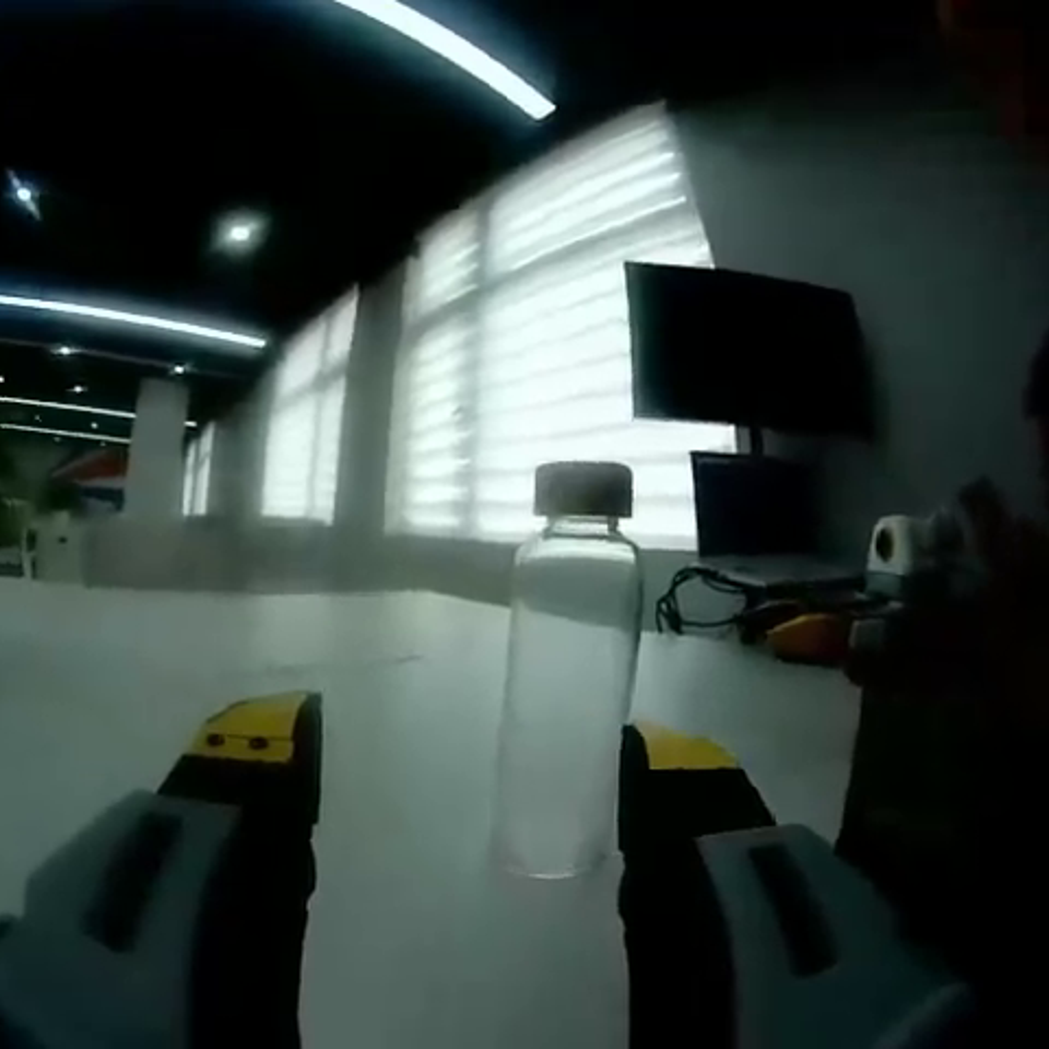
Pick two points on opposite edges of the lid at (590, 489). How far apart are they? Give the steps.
True span ≈ 4.6 cm
Opposite edges: (536, 489), (632, 489)
Span in pixels = 632 - 536 = 96 px
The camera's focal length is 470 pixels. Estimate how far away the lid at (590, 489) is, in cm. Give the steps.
Distance = focal length × true span / span in pixels = 470 × 4.6 / 96 = 22.5 cm
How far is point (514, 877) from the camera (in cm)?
18.8
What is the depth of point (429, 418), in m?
2.296
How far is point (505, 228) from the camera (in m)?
2.080
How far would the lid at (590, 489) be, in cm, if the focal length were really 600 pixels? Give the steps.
Distance = focal length × true span / span in pixels = 600 × 4.6 / 96 = 28.8 cm
